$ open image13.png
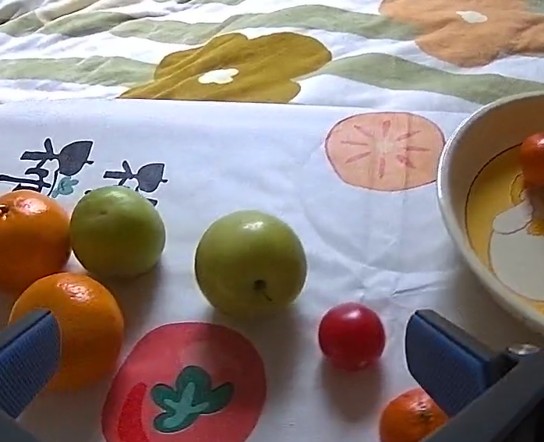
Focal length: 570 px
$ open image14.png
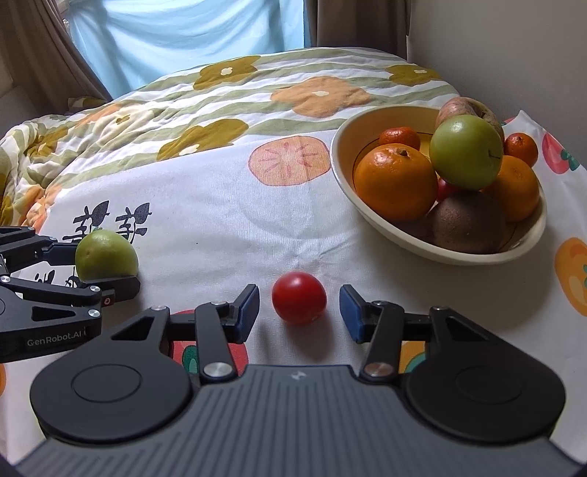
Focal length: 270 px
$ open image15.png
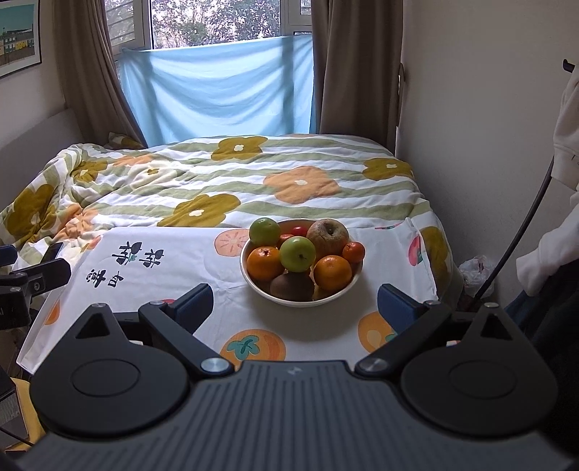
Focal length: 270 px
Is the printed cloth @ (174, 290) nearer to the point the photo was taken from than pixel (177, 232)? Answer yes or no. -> yes
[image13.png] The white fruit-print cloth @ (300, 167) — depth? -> 0.368 m
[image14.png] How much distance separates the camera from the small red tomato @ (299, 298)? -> 0.143 m
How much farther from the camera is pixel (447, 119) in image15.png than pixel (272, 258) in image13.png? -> 0.673 m
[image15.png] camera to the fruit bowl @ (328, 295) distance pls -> 0.390 m
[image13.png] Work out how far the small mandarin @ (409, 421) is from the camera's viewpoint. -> 0.219 m
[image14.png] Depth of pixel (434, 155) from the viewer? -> 0.165 m
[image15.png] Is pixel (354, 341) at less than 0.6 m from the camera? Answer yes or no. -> yes
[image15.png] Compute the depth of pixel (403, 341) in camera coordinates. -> 0.067 m
